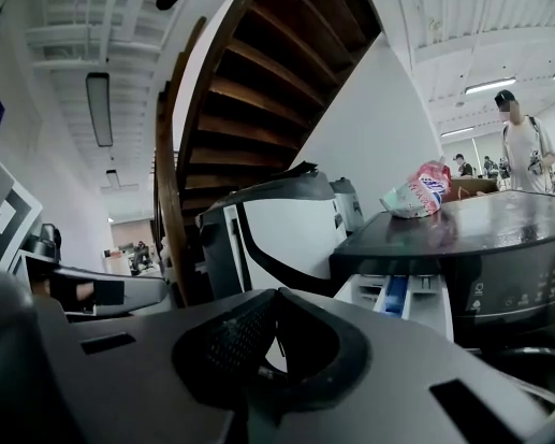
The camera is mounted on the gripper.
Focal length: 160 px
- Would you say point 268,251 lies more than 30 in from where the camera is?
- Nope
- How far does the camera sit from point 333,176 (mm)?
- Looks like 1702 mm.
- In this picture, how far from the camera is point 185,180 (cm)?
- Close to 128 cm.
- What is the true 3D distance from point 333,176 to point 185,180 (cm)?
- Somewhere around 151 cm.
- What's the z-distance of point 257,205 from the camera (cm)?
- It's about 59 cm away.
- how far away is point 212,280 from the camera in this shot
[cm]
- 84 cm or so.
